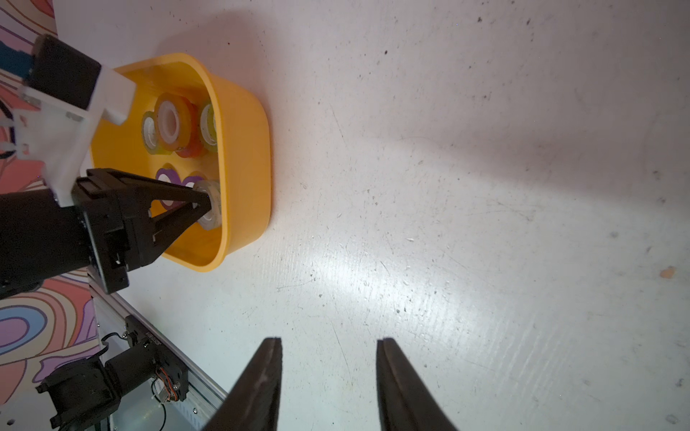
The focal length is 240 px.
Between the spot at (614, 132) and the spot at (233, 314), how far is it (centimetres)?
approximately 37.3 centimetres
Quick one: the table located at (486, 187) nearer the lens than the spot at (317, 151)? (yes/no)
yes
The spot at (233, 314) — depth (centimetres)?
approximately 31.5 centimetres
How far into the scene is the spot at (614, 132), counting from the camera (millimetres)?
approximately 123 millimetres
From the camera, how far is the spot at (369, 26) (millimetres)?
approximately 171 millimetres
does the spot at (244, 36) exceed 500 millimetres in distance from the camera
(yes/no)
no
